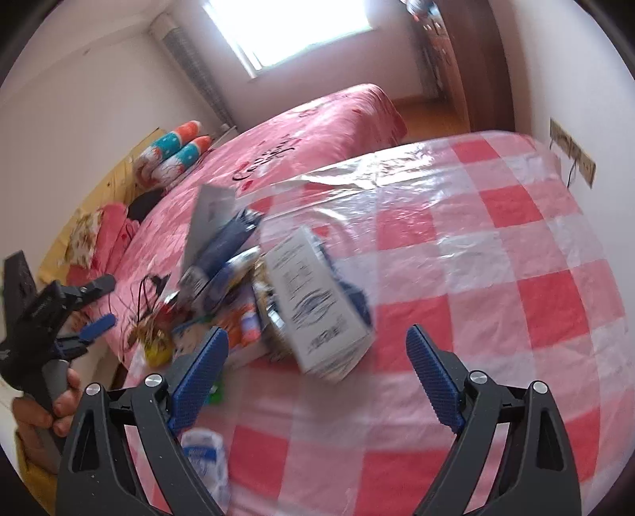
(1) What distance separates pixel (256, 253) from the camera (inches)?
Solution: 9.3 in
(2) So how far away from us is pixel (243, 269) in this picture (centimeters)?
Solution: 21.7 cm
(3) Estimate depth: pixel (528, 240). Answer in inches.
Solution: 5.9 in
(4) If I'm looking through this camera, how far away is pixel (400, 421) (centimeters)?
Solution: 12.5 cm
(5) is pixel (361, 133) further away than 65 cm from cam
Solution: yes
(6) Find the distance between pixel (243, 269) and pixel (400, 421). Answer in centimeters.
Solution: 17.9 cm
